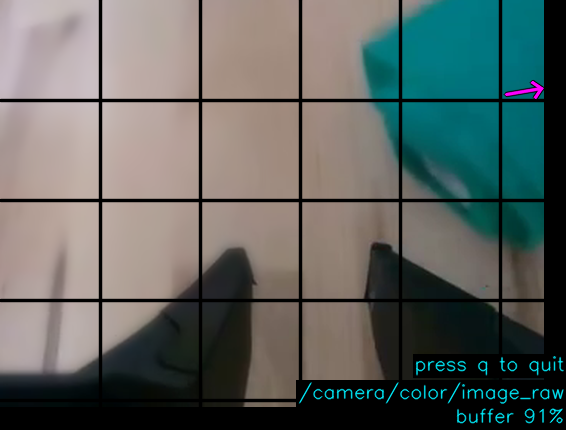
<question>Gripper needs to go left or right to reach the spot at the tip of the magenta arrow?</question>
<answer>right</answer>
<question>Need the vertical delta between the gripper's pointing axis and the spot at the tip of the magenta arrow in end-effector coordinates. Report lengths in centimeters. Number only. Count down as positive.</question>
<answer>-4.2</answer>
